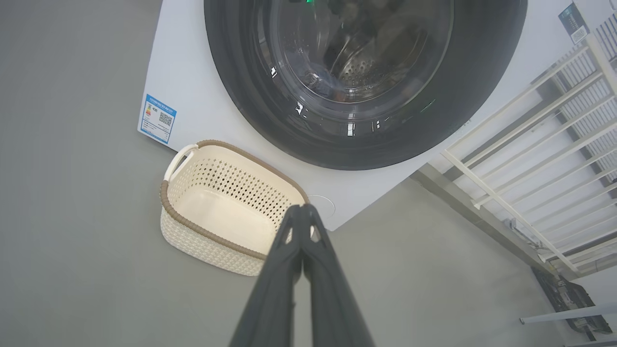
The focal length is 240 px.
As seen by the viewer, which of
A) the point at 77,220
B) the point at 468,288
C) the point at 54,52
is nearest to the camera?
the point at 77,220

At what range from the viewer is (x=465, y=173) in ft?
4.756

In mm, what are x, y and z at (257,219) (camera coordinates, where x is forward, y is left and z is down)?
(600, 130, 128)

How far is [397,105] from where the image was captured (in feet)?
1.413

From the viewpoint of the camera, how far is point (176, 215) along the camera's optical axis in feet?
1.172

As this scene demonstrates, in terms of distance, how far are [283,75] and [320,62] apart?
7.3 centimetres

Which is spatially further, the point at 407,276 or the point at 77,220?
the point at 407,276

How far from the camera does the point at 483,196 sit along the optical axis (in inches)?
60.89

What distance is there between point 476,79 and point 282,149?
1.154 ft

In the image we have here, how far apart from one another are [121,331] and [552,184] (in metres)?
2.084

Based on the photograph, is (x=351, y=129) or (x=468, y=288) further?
(x=468, y=288)

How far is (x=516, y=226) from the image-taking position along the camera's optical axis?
1638 millimetres

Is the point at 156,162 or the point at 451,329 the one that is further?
the point at 451,329

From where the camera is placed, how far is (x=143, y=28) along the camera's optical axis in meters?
0.746

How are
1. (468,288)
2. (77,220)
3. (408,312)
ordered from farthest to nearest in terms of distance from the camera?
(468,288) > (408,312) > (77,220)

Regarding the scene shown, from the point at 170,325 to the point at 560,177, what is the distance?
201.5cm

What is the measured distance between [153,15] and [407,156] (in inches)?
38.36

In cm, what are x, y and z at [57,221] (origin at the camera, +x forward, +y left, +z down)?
(35.9, 40.4, 8.4)

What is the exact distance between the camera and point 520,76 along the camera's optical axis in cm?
38.7

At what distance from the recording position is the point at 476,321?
0.887 metres

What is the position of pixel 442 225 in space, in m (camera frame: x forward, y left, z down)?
(1.229, -0.700, 0.293)

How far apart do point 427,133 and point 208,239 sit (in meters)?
0.418

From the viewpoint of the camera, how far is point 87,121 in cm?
48.1
